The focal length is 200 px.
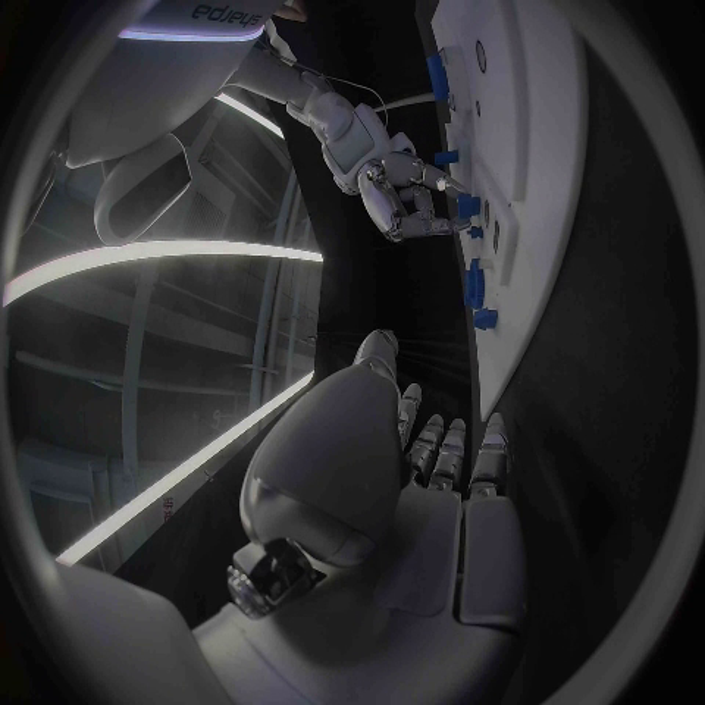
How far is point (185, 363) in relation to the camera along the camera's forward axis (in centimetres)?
155.2

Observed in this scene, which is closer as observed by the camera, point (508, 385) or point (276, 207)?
point (508, 385)

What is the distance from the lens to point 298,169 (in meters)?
1.330

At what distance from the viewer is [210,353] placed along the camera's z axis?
176.5 cm

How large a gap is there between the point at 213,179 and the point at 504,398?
3.065 m

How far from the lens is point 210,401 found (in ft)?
5.823

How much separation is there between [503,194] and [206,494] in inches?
46.11

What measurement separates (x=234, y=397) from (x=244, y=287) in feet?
3.329

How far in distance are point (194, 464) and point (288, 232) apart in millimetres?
2319

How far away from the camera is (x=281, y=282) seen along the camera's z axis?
2227mm

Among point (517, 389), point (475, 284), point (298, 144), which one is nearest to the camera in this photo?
point (517, 389)

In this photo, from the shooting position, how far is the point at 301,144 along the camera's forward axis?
46.84 inches

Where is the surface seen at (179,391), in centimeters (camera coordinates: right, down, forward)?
(-172.5, 27.4, 151.3)

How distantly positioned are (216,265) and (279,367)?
3.937ft

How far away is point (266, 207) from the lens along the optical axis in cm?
241.3

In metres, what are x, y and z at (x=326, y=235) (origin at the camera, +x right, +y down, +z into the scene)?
(-0.248, -0.835, 1.597)

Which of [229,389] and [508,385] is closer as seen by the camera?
[508,385]

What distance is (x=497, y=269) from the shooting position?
14.1 centimetres

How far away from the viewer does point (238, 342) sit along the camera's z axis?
202.3 cm

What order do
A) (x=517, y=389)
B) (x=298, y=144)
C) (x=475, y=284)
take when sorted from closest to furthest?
(x=517, y=389)
(x=475, y=284)
(x=298, y=144)

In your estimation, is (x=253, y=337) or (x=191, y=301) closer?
(x=191, y=301)

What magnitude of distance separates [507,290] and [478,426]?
0.619 ft

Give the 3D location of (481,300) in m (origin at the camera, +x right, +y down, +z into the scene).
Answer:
(0.168, -0.061, 0.233)
